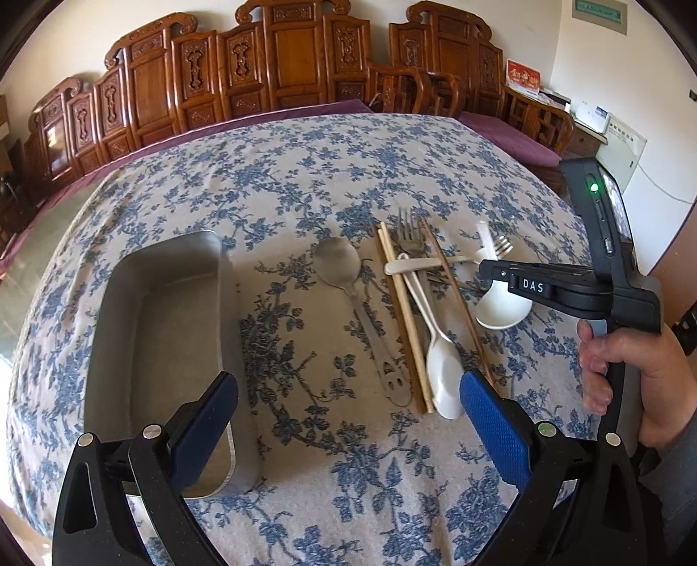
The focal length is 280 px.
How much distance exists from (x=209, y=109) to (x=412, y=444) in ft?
4.528

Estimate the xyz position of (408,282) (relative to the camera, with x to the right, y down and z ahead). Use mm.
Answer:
(53, -1, 242)

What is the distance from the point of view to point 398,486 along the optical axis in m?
0.140

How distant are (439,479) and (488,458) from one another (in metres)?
0.041

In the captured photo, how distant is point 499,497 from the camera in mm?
127

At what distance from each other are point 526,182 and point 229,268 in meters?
0.519

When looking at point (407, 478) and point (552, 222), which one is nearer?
point (407, 478)

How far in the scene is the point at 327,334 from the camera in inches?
8.47

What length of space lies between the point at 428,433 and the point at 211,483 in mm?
156

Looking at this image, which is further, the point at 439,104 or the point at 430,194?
the point at 439,104

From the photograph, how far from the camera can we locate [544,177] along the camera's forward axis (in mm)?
896

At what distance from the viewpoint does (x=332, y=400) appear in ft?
0.592

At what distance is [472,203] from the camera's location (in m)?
0.349

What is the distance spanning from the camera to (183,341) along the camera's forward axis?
20.3 centimetres

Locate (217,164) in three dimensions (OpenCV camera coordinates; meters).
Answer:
(-0.234, -0.216, 0.423)

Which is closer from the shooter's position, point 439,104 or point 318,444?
point 318,444

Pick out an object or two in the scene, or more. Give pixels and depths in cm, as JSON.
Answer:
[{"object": "metal spoon", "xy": [338, 263], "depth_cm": 25.5}, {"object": "white soup spoon", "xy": [501, 306], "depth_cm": 21.2}, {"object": "tablecloth", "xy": [349, 170], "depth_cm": 38.7}, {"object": "empty metal tray", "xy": [113, 304], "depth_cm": 17.8}, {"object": "metal fork", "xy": [410, 234], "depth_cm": 29.4}]

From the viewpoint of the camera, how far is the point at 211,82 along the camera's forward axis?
2.867 ft
